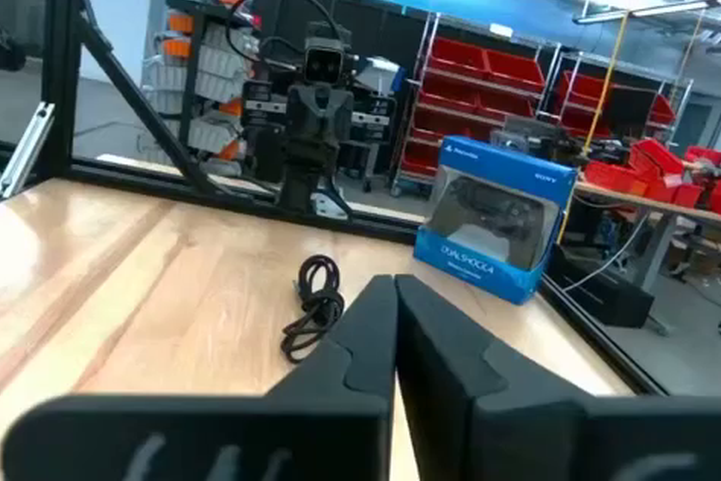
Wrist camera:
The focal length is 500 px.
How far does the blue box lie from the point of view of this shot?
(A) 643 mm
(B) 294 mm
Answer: A
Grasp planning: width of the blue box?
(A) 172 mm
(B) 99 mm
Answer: A
